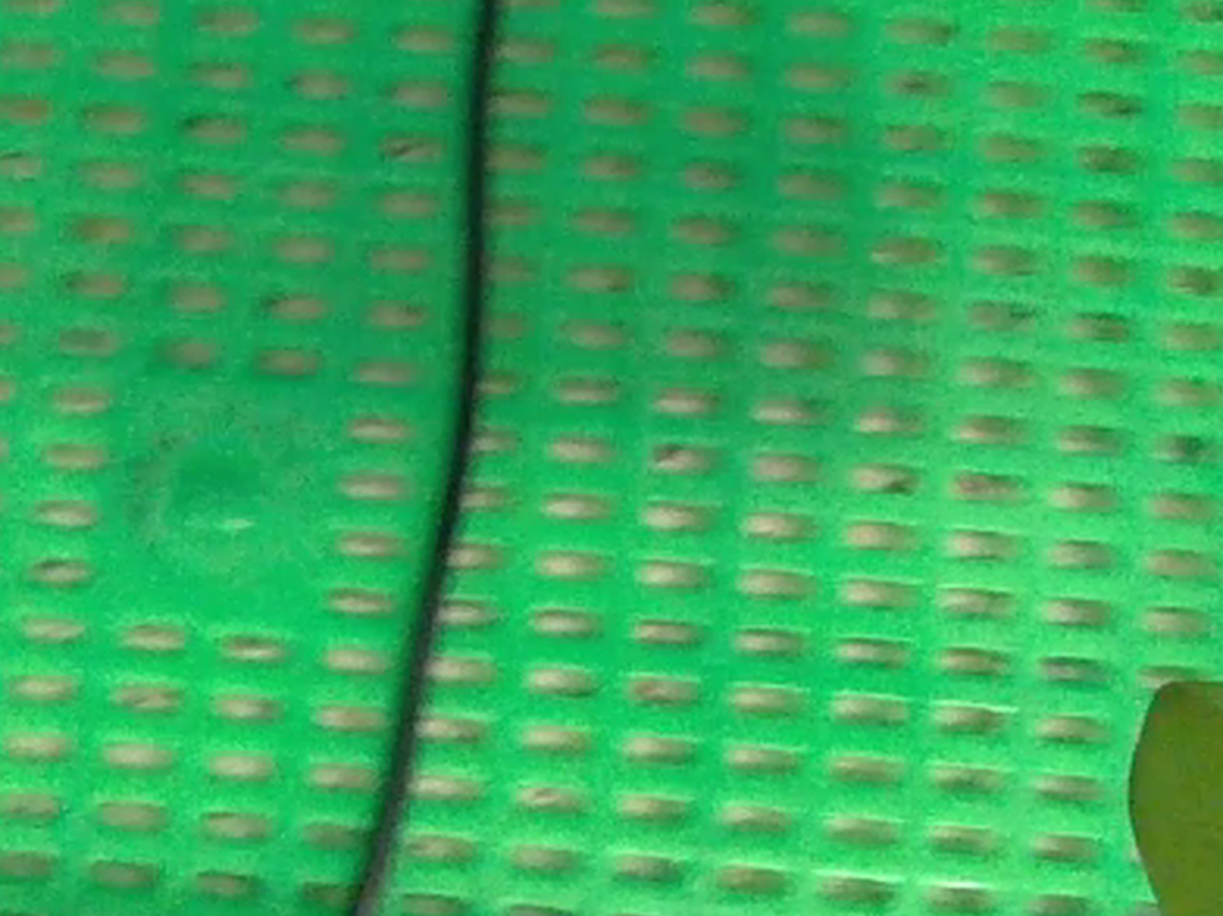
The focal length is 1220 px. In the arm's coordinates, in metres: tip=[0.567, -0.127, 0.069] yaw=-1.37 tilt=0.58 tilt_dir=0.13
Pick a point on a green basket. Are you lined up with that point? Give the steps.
Green basket: pixel (999, 301)
Going straight down, the gripper lands at: (511, 640)
Gap right in the picture ≈ 0.058 m
Gap up in the picture ≈ 0.038 m
Picture right, in the arm's axes = (cos(yaw), sin(yaw)) = (cos(-1.37), sin(-1.37)) = (0.199, -0.980)
Picture up, in the arm's axes = (-sin(yaw), cos(yaw)) = (0.980, 0.199)
Move = gap right × picture right + gap up × picture up = 0.058 × (0.199, -0.980) + 0.038 × (0.980, 0.199) = (0.049, -0.049) m
Goal = tip + move = (0.567, -0.127) + (0.049, -0.049) = (0.616, -0.176) m
Length of the move = √(0.049² + (-0.049)²) = 0.069 m
Lined up (within 0.02 m)? 0.069 ≥ 0.02, so no
